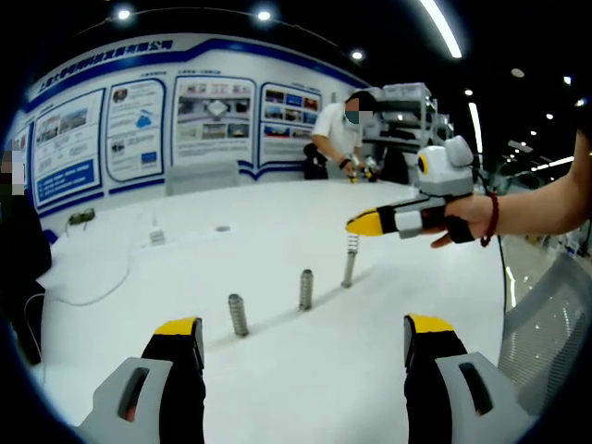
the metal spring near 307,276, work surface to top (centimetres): 6
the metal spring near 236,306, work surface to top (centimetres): 6
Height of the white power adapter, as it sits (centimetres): 4
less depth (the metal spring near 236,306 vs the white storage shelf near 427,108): metal spring
